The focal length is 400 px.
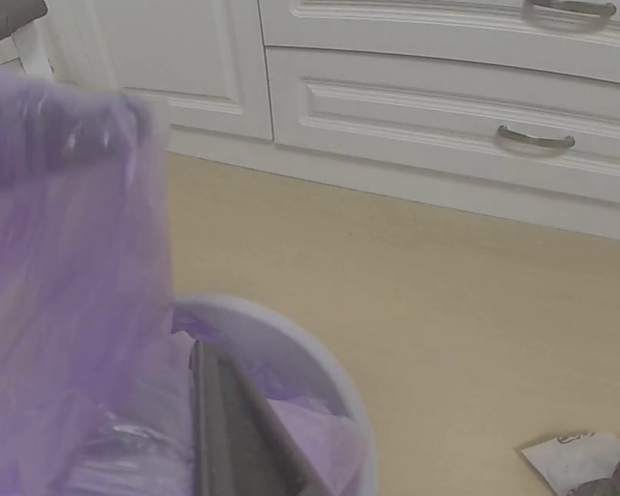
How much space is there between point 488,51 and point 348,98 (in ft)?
0.68

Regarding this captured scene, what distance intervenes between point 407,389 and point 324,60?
0.44m

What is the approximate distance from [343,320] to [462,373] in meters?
0.16

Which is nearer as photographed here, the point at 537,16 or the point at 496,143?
the point at 537,16

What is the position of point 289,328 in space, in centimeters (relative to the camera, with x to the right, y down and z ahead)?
(-1.3, 5.4, 27.7)

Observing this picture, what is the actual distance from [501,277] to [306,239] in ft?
0.97

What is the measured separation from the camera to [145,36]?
1.906 feet

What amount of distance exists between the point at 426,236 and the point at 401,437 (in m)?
0.31

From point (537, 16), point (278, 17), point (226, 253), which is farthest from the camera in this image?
point (226, 253)

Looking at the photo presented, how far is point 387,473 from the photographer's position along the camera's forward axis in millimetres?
430

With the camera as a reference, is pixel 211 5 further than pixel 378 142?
No

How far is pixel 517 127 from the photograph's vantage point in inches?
20.98

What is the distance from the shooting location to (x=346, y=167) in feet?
2.24

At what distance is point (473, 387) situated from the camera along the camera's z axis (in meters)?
0.49

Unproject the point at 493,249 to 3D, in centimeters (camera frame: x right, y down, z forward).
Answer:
(28.3, 1.0, 63.0)

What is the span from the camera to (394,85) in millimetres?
540

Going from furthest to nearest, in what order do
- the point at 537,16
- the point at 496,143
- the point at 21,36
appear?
the point at 496,143 → the point at 537,16 → the point at 21,36

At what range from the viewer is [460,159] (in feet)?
1.97

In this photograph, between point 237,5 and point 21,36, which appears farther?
point 237,5

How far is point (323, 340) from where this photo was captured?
0.53m

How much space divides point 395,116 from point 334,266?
0.769 feet

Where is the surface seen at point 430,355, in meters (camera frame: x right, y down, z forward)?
(0.152, 0.135, 0.522)

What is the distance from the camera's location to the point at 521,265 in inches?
23.91
